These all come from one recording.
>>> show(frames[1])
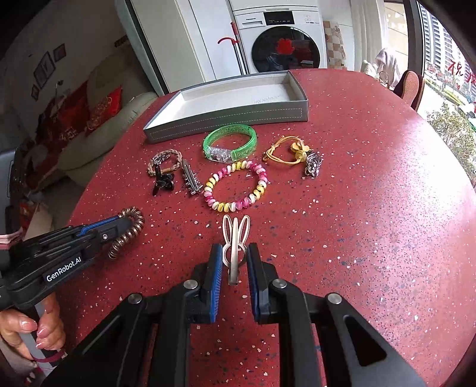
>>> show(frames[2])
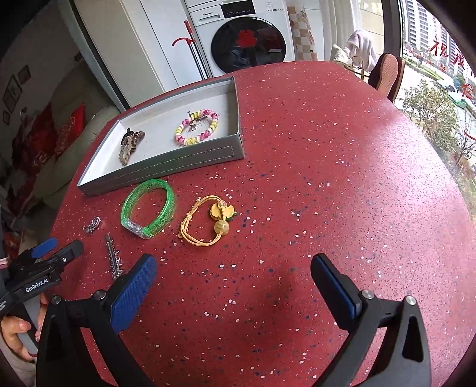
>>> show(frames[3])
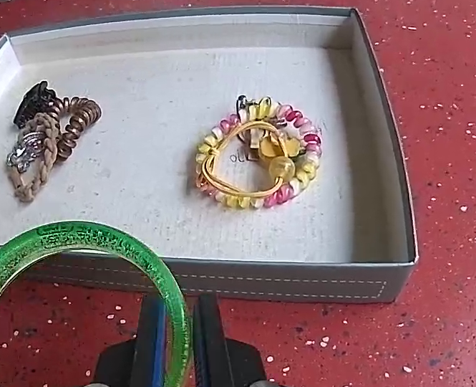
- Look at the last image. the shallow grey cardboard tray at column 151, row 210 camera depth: 234 mm.
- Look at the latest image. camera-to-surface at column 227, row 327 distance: 194 mm.
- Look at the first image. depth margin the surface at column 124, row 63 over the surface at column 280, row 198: 845 mm.
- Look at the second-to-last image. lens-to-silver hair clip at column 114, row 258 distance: 173 mm.
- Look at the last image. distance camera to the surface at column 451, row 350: 178 mm.
